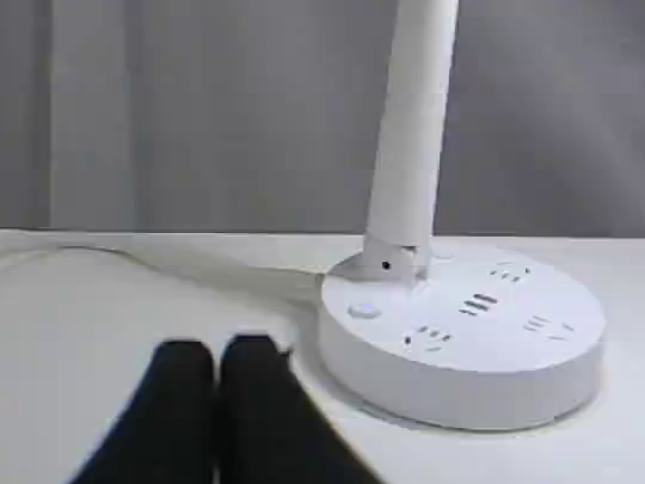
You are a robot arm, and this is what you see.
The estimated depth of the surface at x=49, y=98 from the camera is 55.5 in.
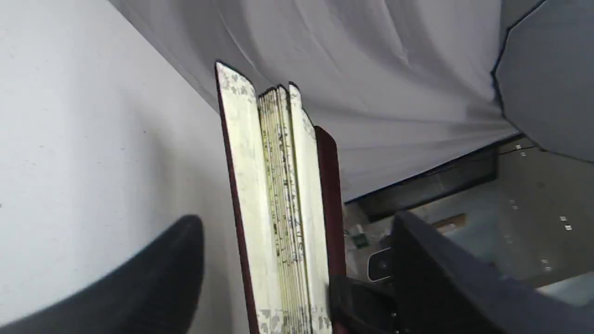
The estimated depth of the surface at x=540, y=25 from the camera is 76.9 in.
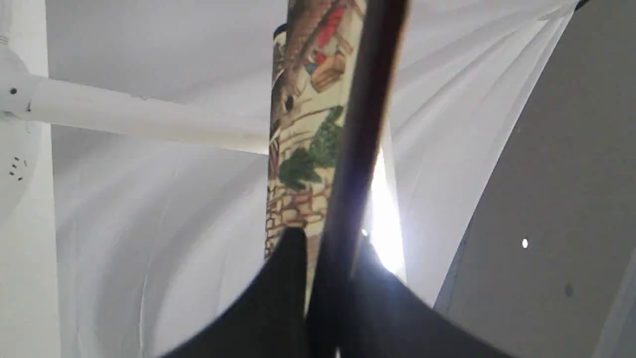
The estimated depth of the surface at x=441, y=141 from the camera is 57.2 in.
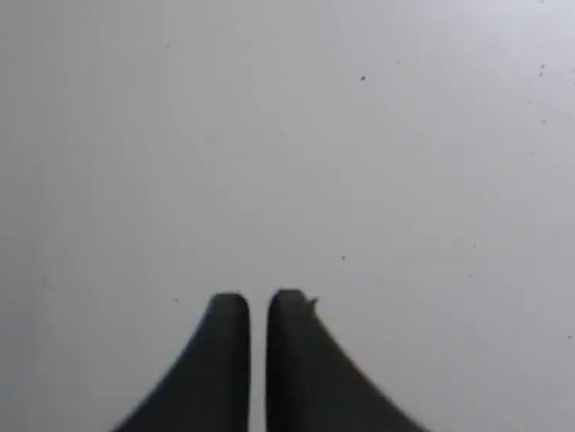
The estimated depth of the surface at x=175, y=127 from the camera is 10.8 in.
